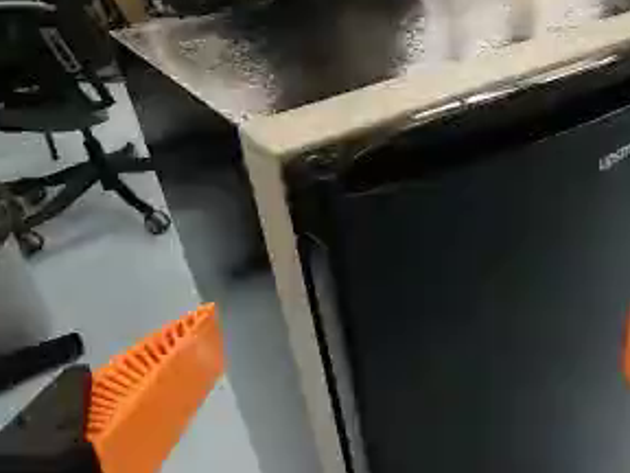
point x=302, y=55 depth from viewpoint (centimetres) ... 38.6
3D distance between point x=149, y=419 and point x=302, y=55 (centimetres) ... 29.8
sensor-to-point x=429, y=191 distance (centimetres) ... 25.0
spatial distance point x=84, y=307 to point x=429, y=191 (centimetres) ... 142.0
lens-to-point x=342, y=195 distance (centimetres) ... 23.0
